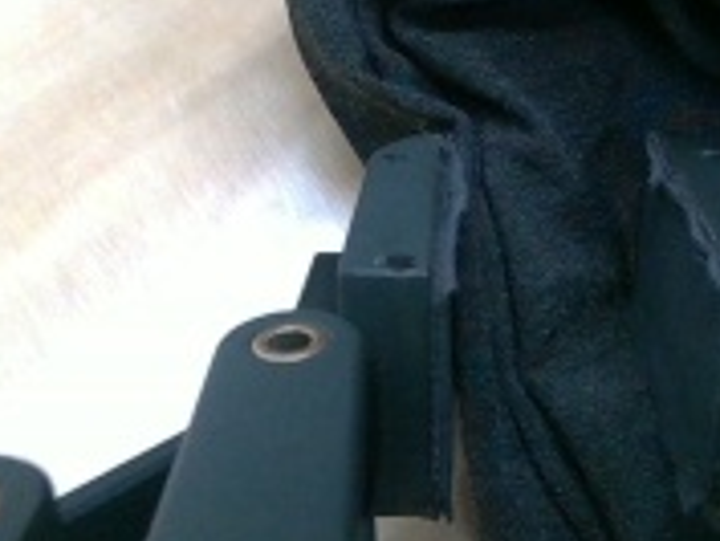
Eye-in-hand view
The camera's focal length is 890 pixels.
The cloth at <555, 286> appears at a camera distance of 4 inches.
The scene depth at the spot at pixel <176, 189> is 5 inches.
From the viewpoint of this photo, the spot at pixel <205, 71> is 5 inches away.
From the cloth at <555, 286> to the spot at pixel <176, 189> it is 2 inches.
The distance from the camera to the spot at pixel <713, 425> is 3 inches.
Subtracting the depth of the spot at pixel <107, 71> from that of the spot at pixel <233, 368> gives -2 inches.
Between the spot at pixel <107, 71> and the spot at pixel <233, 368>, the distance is 3 inches.
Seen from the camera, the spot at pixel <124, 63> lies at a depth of 5 inches.
